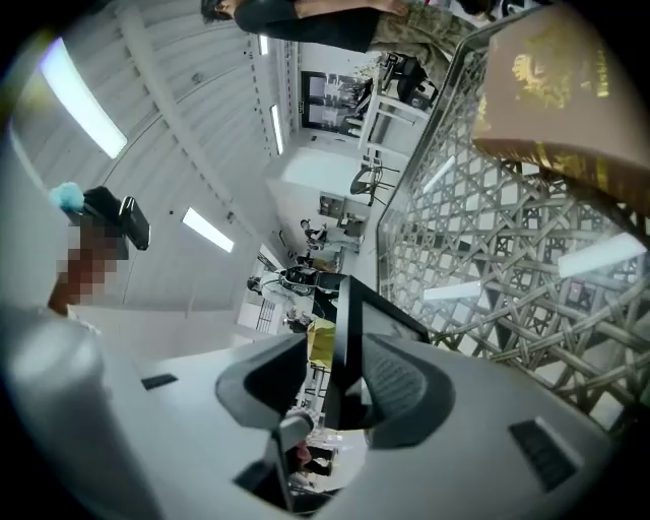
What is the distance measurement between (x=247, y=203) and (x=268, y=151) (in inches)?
58.59

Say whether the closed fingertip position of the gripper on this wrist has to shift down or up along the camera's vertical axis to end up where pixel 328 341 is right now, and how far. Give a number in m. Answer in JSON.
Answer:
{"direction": "down", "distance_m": 1.137}

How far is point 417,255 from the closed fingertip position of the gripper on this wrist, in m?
0.249

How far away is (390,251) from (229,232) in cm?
330.8

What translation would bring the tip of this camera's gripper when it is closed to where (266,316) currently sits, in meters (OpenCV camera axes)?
(-3.620, 3.233, 7.910)

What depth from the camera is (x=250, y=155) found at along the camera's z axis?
8.688 feet

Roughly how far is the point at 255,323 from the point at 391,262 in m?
9.285

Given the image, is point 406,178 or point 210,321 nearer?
point 406,178

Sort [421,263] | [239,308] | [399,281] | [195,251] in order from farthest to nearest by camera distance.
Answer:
[239,308] → [195,251] → [399,281] → [421,263]

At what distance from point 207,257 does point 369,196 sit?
11.880ft

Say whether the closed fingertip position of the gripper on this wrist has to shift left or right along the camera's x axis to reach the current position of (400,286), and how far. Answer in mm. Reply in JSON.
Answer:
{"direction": "right", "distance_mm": 156}

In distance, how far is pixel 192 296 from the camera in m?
1.851

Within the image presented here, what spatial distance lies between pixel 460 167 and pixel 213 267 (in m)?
3.433

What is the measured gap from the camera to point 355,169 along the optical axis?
369.5 cm

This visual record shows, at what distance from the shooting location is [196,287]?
2.148 m

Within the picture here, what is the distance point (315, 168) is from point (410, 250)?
4048mm

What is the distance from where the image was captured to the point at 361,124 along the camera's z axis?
145.7 cm

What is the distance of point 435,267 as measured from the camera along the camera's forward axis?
217 mm

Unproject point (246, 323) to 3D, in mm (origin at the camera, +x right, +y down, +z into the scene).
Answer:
(-4739, 3660, 7615)

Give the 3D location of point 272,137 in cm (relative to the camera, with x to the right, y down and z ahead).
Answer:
(-137.7, -286.7, 296.5)

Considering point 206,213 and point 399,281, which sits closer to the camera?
point 399,281

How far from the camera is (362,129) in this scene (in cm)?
134.6

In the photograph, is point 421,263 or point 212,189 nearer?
point 421,263

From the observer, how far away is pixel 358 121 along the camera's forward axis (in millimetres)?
1447

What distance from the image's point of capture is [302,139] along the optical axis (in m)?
3.930

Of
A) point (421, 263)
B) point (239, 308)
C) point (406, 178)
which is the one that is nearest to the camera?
point (421, 263)

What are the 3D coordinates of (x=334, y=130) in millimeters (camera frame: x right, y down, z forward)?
(124, -4127, 4115)
